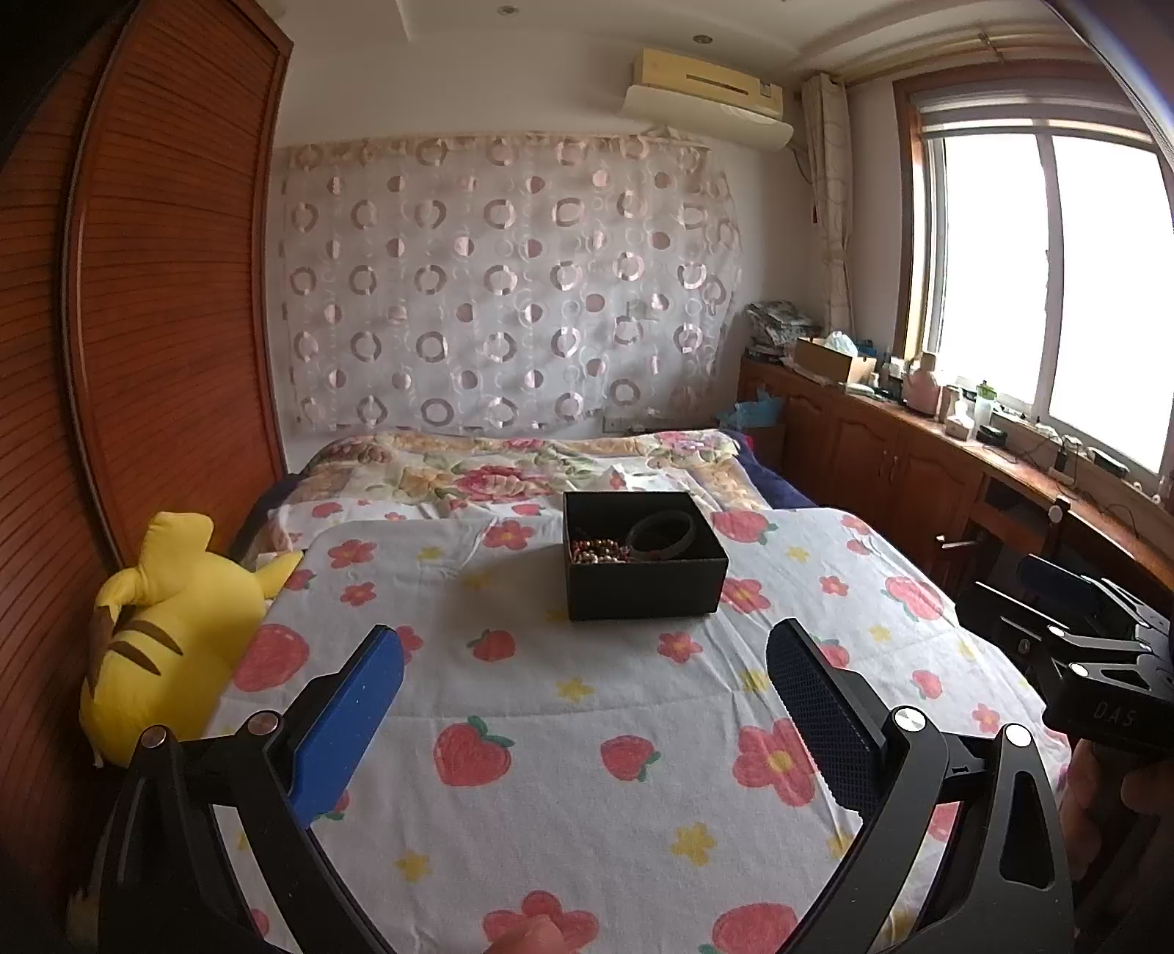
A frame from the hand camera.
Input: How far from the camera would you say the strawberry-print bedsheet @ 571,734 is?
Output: The depth is 25.9 cm.
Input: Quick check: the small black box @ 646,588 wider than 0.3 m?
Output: no
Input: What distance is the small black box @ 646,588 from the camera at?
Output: Around 34.7 cm.
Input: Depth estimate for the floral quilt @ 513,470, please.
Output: About 130.3 cm.
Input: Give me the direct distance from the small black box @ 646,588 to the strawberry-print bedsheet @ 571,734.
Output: Straight line: 13.2 cm.
